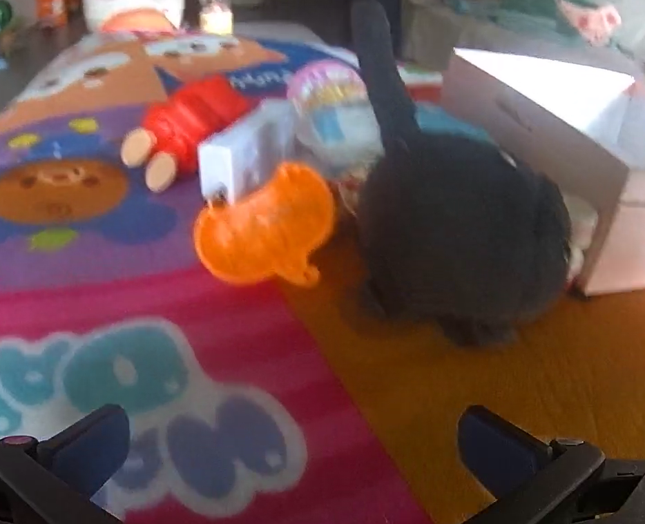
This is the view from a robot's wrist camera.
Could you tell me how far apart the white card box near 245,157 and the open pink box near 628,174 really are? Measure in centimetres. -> 17.3
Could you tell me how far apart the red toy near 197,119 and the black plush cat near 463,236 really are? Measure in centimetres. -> 17.0
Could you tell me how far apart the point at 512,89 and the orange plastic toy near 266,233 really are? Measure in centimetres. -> 16.7
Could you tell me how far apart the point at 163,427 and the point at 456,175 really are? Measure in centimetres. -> 13.1
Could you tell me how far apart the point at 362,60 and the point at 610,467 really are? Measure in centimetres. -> 14.9
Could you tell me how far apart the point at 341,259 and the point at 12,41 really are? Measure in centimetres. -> 335.7
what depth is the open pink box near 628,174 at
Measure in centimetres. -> 19.6
